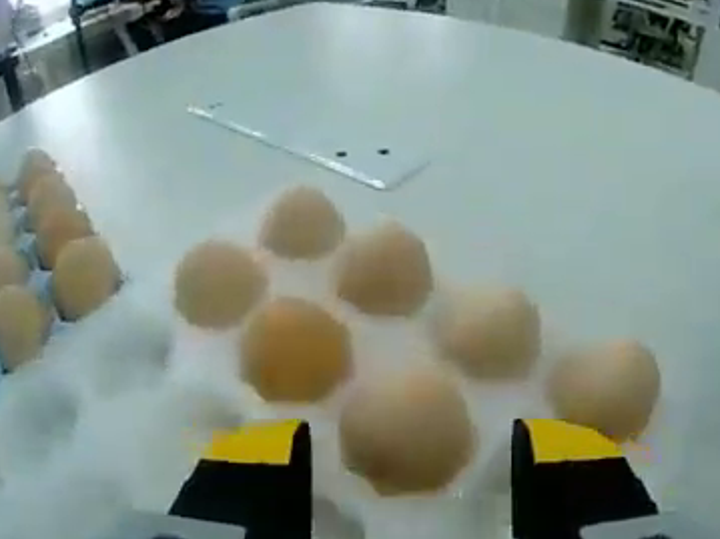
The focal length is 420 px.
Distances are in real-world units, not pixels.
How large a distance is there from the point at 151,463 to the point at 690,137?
1.801 feet

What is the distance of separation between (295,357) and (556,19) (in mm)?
2491

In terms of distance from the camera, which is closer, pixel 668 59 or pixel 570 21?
pixel 570 21

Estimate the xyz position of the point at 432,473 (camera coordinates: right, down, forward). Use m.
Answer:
(0.020, 0.061, 0.114)

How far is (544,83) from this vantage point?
1.496 ft

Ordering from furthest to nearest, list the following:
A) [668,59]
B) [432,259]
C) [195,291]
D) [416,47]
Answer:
1. [668,59]
2. [416,47]
3. [432,259]
4. [195,291]

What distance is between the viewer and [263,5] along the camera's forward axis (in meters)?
1.652

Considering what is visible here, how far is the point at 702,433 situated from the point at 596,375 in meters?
0.097

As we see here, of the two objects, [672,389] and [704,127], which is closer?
[672,389]

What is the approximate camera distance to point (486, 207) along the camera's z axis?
0.273m

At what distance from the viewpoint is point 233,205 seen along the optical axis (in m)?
0.290

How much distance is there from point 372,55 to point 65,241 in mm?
487

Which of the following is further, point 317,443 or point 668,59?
point 668,59

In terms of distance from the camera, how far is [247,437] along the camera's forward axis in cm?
10.9

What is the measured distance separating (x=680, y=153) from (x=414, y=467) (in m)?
0.413

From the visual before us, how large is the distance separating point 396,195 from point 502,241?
0.268ft

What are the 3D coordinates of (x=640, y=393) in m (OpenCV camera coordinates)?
(0.087, 0.043, 0.109)

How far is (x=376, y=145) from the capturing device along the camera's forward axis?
0.342m

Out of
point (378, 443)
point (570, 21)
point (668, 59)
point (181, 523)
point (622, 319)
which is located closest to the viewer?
point (181, 523)

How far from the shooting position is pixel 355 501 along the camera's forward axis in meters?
0.114

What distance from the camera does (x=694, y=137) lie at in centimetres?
35.9

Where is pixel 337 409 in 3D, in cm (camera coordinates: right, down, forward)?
(-0.8, 4.7, 13.7)

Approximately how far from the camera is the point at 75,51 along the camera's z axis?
5.143 feet
